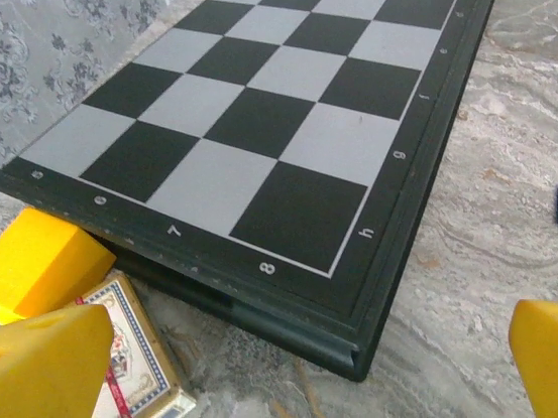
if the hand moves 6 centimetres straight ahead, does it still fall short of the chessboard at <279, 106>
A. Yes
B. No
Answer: A
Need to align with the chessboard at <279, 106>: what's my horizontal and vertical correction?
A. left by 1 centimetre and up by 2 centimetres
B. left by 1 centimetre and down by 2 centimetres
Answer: A
